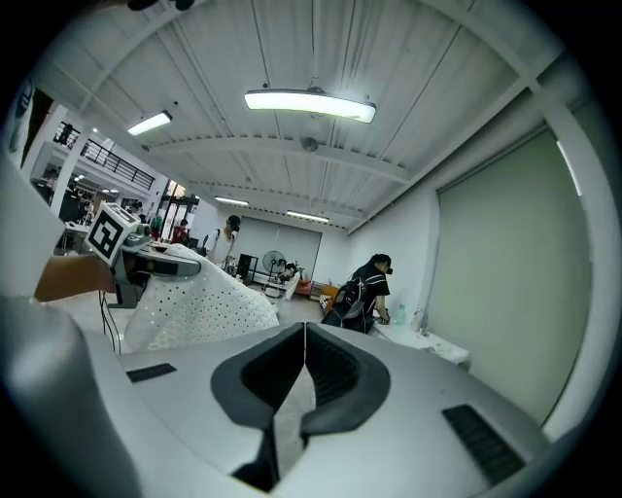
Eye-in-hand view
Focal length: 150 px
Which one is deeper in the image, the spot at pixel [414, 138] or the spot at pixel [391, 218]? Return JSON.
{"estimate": "spot at pixel [391, 218]"}

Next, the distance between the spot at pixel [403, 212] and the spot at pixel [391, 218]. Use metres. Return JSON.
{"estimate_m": 0.40}

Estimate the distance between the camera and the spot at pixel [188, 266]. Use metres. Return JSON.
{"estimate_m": 0.21}

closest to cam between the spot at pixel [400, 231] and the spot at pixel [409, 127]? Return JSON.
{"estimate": "spot at pixel [409, 127]"}

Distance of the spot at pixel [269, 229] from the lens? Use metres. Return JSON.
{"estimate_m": 4.89}

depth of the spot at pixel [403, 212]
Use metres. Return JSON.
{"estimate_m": 2.17}

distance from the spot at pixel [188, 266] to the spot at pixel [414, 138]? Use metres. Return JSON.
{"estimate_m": 2.20}

